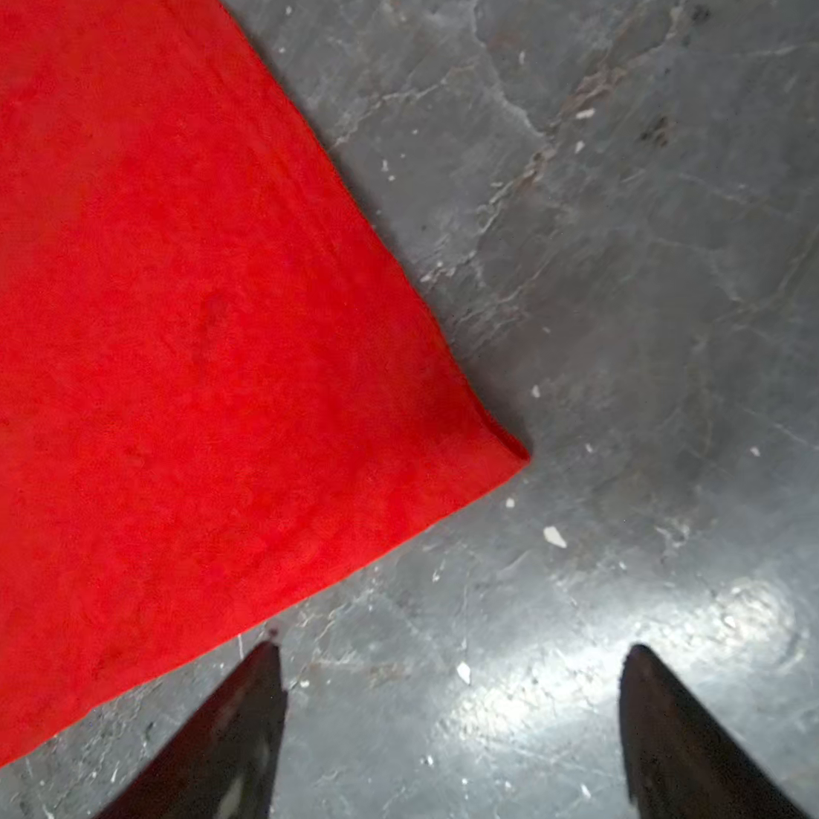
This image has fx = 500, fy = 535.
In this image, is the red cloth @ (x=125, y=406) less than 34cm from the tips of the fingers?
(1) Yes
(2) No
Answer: 1
